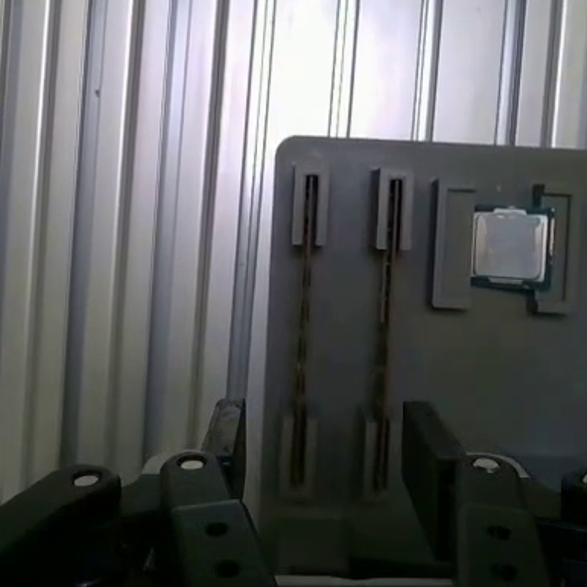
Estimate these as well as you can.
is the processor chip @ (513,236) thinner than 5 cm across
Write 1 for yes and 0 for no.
1
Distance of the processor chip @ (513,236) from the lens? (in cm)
26.5
